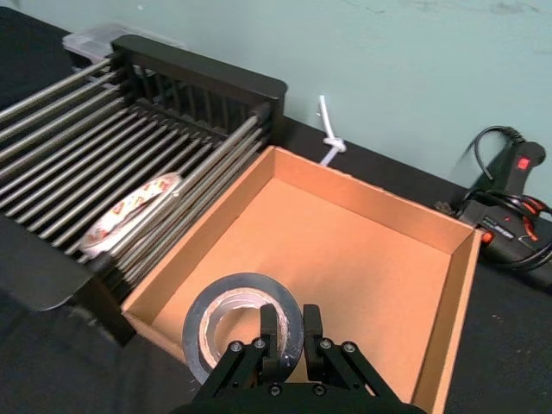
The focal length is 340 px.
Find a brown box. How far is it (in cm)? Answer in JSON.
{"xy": [384, 263], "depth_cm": 29.4}
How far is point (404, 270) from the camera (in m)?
0.290
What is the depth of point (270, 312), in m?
0.170
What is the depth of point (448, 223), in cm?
28.3
